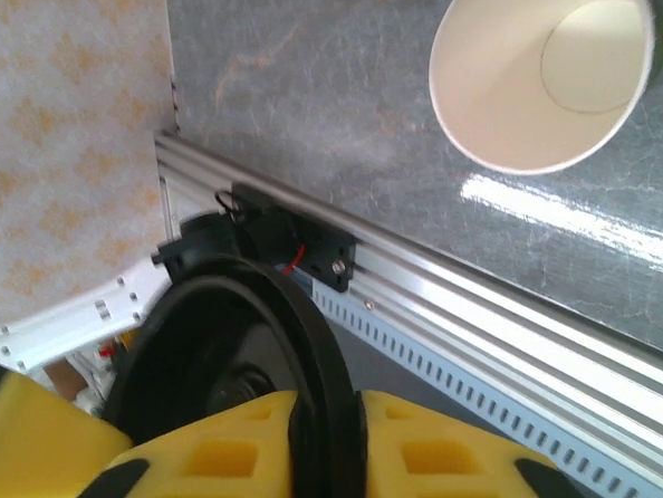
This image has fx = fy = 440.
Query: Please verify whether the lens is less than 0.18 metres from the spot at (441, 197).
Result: no
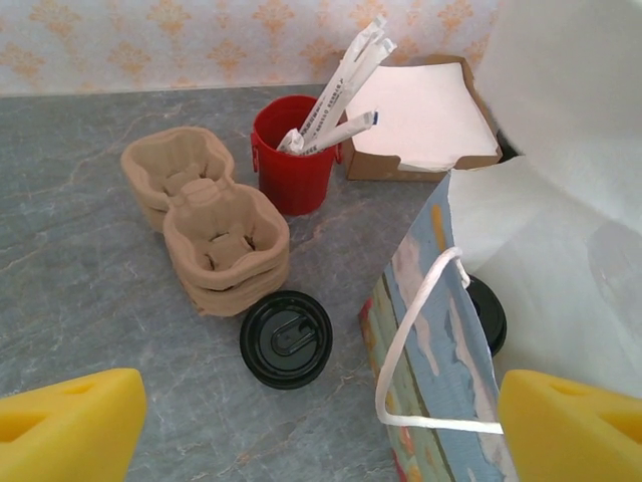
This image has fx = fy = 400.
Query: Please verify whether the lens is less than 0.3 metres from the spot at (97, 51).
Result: no
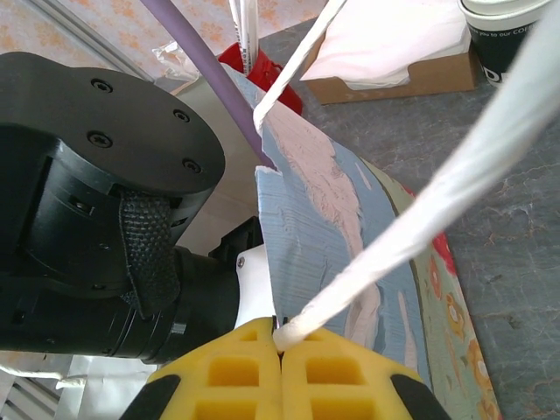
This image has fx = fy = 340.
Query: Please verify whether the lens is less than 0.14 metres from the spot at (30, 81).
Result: yes
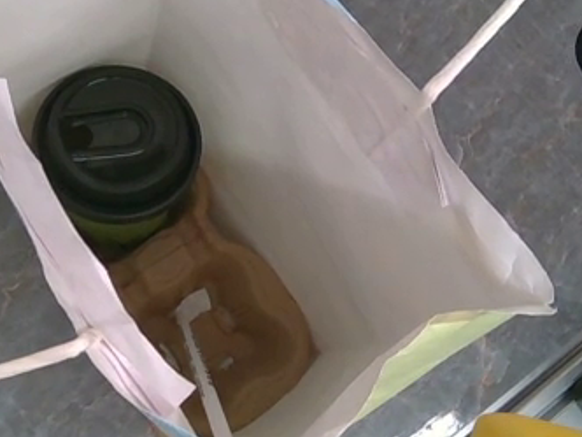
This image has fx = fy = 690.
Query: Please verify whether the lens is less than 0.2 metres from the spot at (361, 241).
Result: no
